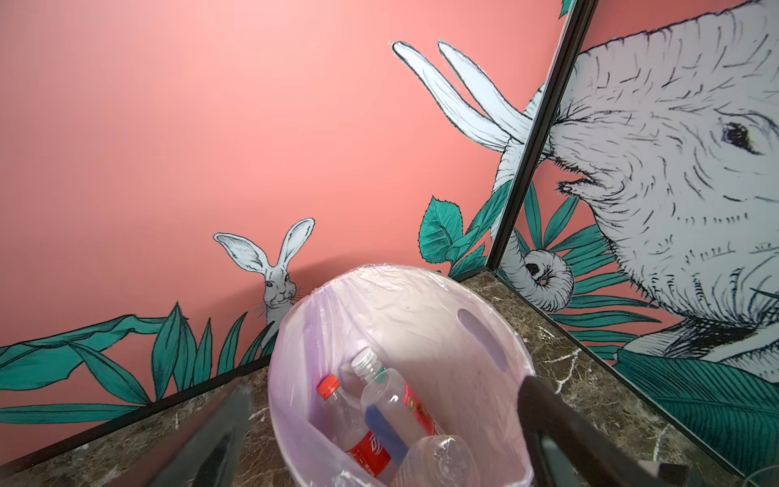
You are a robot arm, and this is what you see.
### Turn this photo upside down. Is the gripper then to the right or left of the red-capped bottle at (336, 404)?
left

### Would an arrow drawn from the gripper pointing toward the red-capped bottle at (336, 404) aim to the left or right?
left

